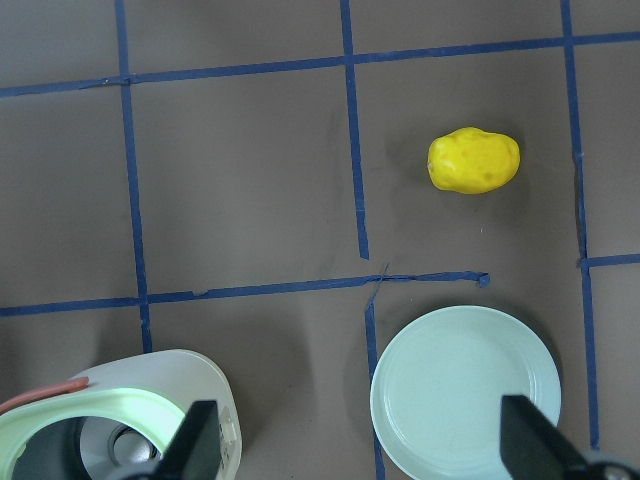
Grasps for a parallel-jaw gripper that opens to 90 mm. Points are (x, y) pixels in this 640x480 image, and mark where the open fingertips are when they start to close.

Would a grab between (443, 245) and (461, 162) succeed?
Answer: No

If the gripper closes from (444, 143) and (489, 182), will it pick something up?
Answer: No

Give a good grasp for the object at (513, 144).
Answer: [[463, 203], [476, 121]]

